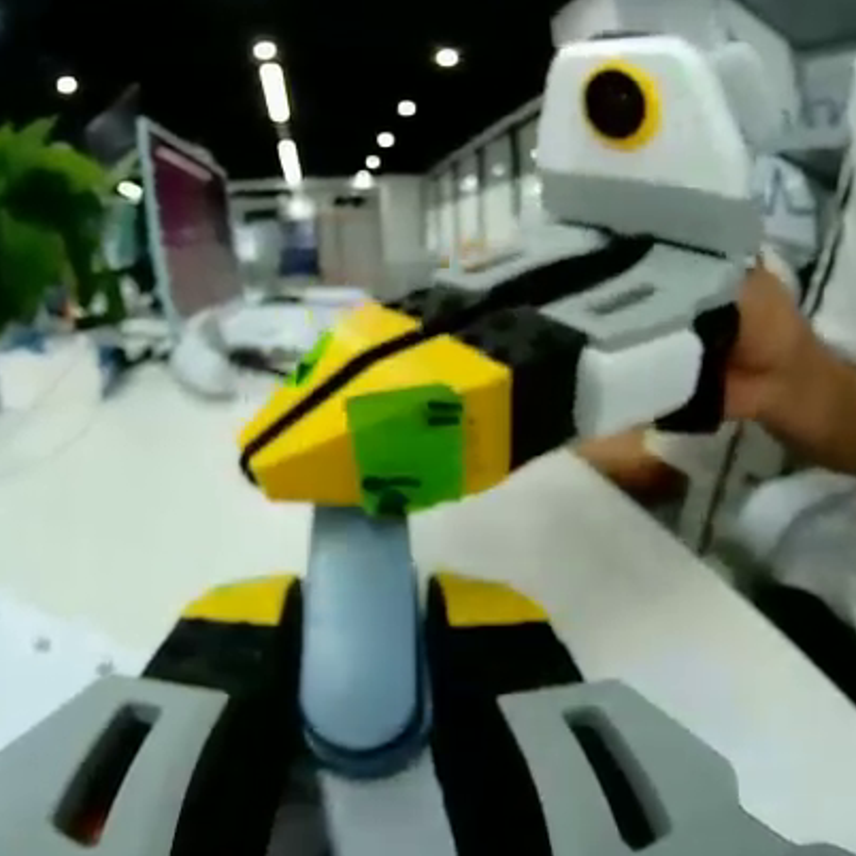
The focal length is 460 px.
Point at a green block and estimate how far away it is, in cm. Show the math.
Position in the image: (409, 441)
Edges: (355, 459), (462, 443)
Size in the image = sqrt((462 - 355)**2 + (459 - 443)**2) = 108 px
True size ~ 1.9 cm
Distance = focal length * true size / size in the image = 460 * 1.9 / 108 = 8.1 cm
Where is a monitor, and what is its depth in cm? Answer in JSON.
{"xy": [186, 222], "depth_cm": 48.9}
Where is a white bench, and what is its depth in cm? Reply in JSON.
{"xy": [126, 503], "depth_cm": 18.0}
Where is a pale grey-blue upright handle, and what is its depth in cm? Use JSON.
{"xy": [365, 644], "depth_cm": 7.1}
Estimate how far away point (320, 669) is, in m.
0.067
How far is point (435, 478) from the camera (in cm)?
7.8
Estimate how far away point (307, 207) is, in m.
5.975
